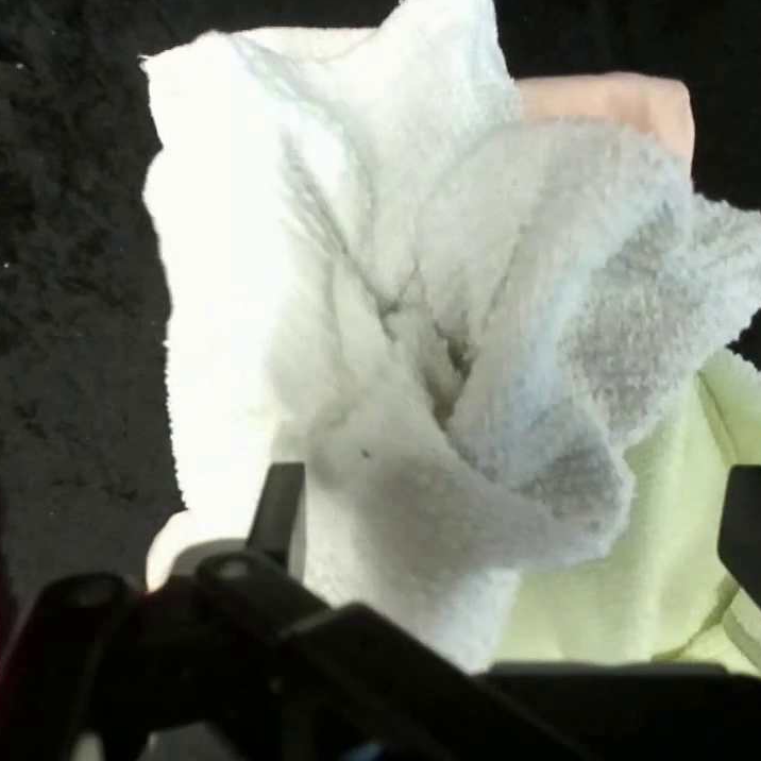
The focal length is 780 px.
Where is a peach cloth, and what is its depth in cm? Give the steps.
Position in the image: (638, 100)
Opposite edges: (530, 78), (694, 126)
Apparent span = sqrt((694 - 530)^2 + (126 - 78)^2) = 171 px
Physical span ≈ 6.2 cm
Depth = focal length * physical span / apparent span = 780 * 6.2 / 171 = 28.3 cm
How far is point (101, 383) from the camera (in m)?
0.326
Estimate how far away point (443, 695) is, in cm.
8.2
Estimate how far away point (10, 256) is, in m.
0.313
